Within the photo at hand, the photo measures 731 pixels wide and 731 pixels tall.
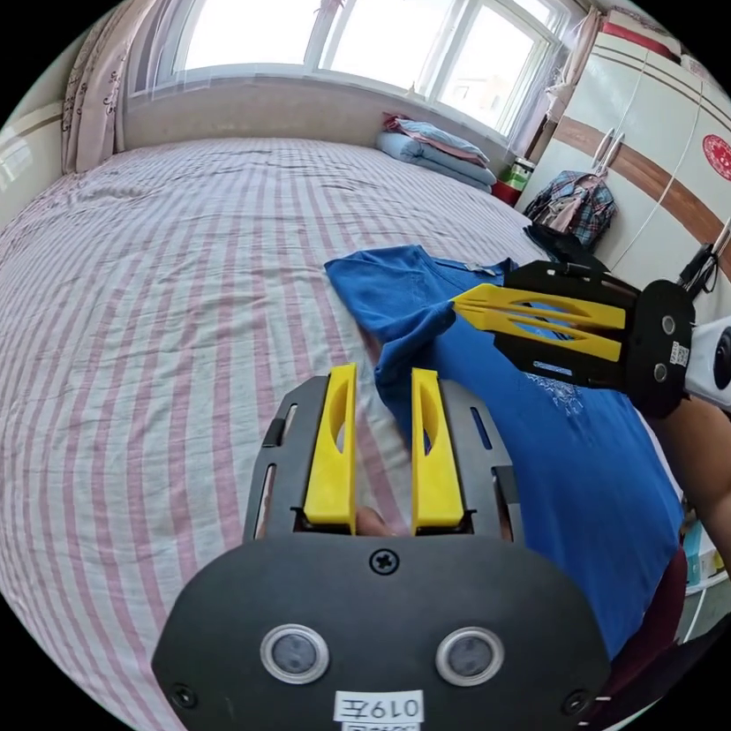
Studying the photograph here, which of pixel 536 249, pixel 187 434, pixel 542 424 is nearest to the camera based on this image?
pixel 187 434

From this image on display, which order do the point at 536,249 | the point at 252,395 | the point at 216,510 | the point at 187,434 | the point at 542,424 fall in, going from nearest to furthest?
the point at 216,510, the point at 187,434, the point at 252,395, the point at 542,424, the point at 536,249

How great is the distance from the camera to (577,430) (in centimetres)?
29.2

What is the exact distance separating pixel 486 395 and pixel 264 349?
274mm

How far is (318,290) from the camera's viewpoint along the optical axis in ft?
1.176

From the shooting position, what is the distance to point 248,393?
0.779 ft

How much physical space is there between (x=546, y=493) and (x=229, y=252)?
0.581 meters

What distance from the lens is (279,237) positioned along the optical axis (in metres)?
0.421

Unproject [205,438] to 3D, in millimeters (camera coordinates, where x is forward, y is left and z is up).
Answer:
(197, 149, -66)

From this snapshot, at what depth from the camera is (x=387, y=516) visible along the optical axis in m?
0.196

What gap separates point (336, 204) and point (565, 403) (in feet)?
2.182

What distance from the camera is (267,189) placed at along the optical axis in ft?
1.804

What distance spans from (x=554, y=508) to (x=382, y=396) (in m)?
0.252

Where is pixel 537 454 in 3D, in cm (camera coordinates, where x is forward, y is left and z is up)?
(25.2, -21.2, -11.0)

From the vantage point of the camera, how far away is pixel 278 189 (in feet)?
1.839

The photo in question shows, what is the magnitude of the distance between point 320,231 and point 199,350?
0.348 meters

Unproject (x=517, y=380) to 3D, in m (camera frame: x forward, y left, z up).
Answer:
(0.316, -0.218, -0.020)

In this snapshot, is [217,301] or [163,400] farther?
[217,301]

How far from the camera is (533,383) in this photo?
1.050 feet

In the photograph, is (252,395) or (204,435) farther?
(252,395)

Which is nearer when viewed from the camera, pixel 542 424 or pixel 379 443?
pixel 379 443

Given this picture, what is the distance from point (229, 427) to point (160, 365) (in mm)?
118

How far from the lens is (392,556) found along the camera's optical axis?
0.157 feet
